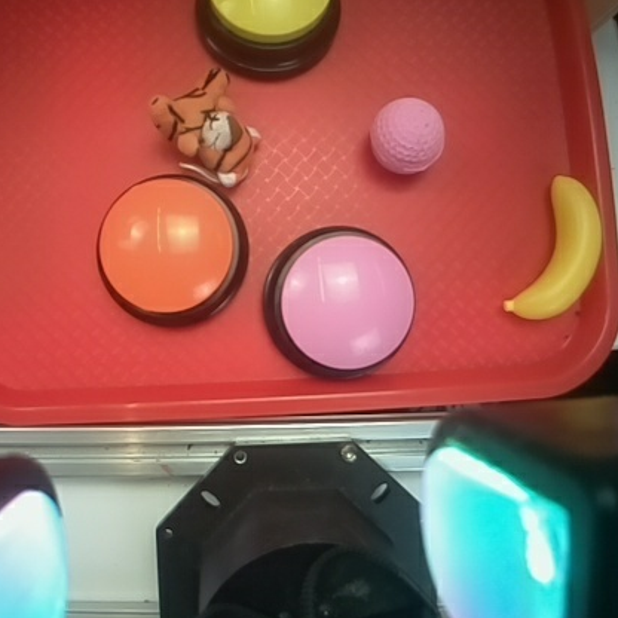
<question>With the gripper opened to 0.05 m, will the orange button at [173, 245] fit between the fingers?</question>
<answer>No</answer>
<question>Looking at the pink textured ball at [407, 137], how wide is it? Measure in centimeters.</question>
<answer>4 cm</answer>
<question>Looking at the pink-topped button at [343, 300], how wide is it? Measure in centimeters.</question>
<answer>8 cm</answer>
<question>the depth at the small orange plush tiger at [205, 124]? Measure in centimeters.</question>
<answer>27 cm</answer>
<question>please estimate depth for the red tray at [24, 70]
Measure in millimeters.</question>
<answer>296 mm</answer>
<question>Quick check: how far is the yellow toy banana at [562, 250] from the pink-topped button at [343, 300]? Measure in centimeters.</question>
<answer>14 cm</answer>
